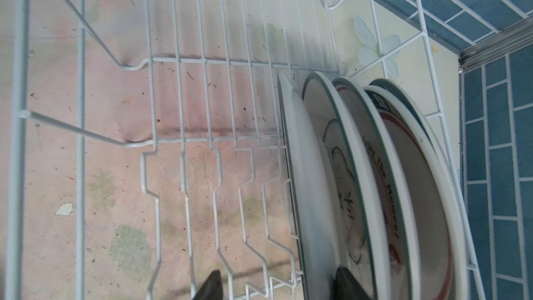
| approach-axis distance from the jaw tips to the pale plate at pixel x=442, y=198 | 1.3 inches |
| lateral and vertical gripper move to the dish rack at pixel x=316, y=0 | 2.7 inches to the right, then 4.8 inches up |
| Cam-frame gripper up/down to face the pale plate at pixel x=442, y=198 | up |
